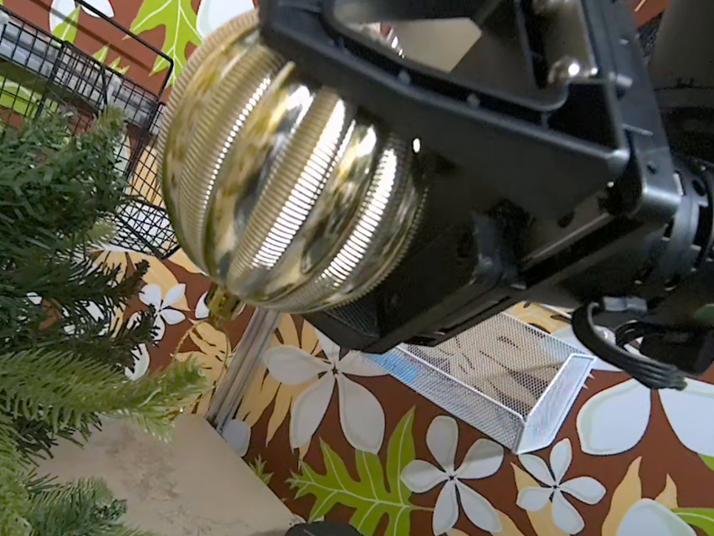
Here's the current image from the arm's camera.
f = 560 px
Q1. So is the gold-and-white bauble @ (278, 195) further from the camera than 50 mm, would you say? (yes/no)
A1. yes

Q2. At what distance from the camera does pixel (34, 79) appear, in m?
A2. roughly 0.507 m

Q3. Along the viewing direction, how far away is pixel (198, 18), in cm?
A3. roughly 64.1 cm

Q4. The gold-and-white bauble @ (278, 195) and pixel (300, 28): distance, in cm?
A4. roughly 3.2 cm

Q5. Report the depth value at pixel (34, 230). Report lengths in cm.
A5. roughly 22.8 cm

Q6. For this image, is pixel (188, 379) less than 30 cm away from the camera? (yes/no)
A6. yes

